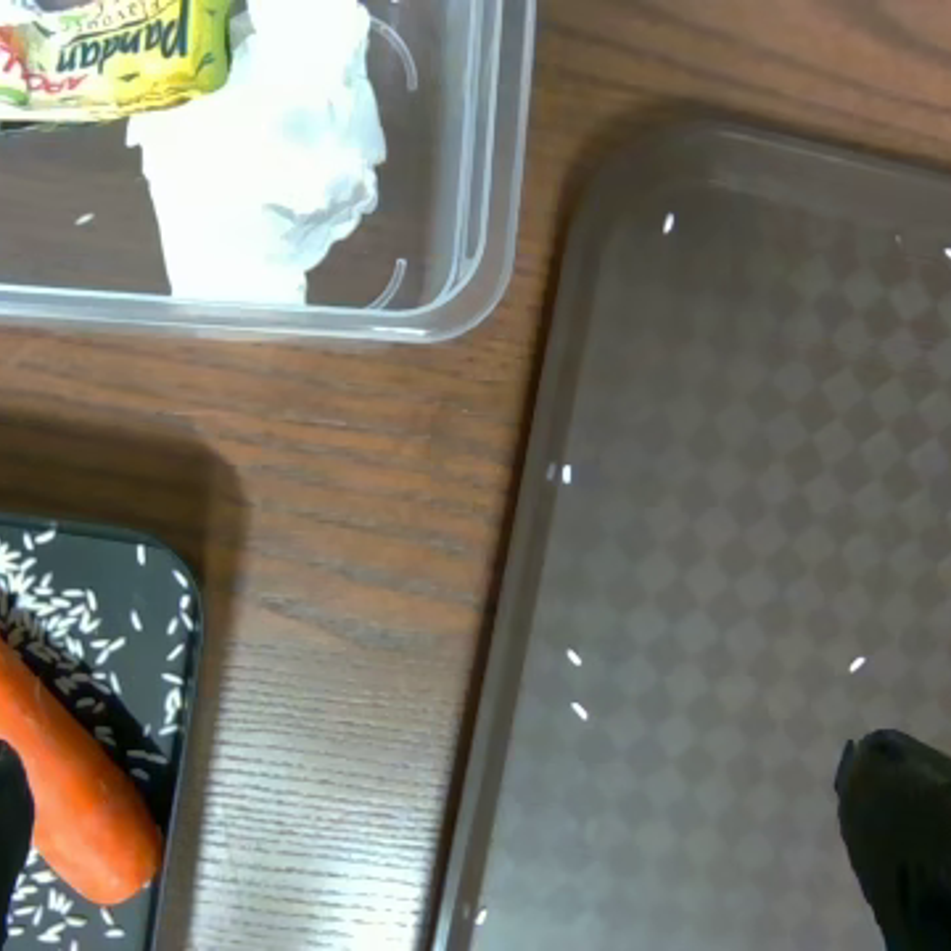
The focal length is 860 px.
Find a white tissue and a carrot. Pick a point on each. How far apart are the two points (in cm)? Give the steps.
White tissue: at (262, 154), depth ≈ 24.7 cm
Carrot: at (93, 833), depth ≈ 24.6 cm
Offset in the image plane ≈ 20.2 cm
Depth offset = 24.7 − 24.6 = 0.1 cm
Straight-line distance = √(offset in the image plane² + depth offset²) = √(20.2² + 0.1²) = 20.2 cm
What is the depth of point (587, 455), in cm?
28.1
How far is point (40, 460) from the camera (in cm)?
26.7
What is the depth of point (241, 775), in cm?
27.6
